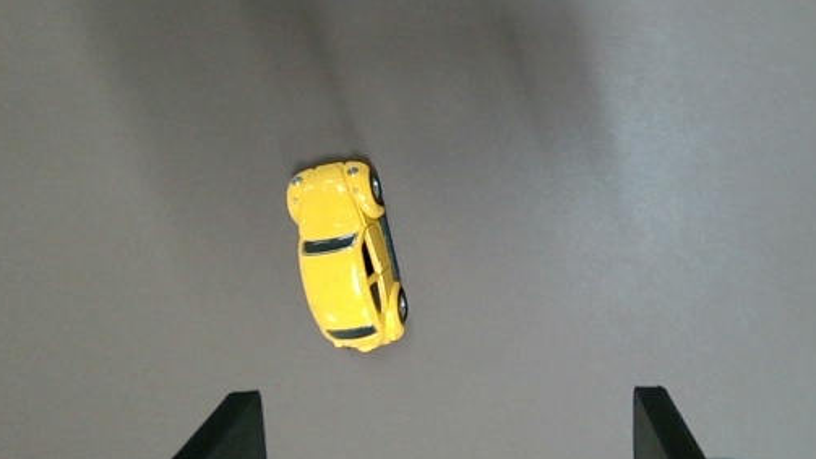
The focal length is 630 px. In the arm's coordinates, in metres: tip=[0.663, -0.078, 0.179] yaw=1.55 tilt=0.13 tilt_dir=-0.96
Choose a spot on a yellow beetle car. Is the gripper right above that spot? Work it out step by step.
Yellow beetle car: at (334, 198)
Going straight down, the gripper lands at: (503, 217)
Offset right in the image ≈ -0.083 m
Offset up in the image ≈ 0.015 m
Image right, in the arm's axes = (cos(yaw), sin(yaw)) = (cos(1.55), sin(1.55)) = (0.021, 1.000)
Image up, in the arm's axes = (-sin(yaw), cos(yaw)) = (-1.000, 0.021)
Move = offset right × image right + offset up × image up = -0.083 × (0.021, 1.000) + 0.015 × (-1.000, 0.021) = (-0.017, -0.083) m
Target = tip + move = (0.663, -0.078) + (-0.017, -0.083) = (0.646, -0.161) m
Distance to move = √((-0.017)² + (-0.083)²) = 0.085 m
Lined up (within 0.02 m)? 0.085 ≥ 0.02, so no
